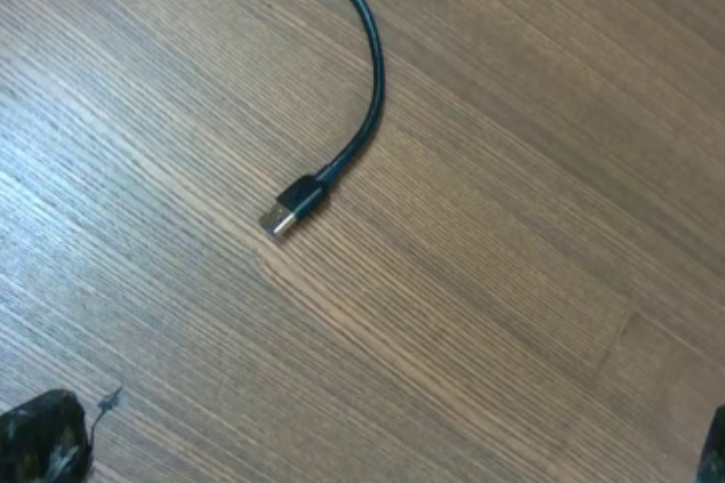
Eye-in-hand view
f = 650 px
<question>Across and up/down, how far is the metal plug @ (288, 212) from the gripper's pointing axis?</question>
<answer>5.1 centimetres to the left, 5.7 centimetres down</answer>
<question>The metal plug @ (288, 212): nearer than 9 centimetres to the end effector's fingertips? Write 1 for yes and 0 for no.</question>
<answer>0</answer>
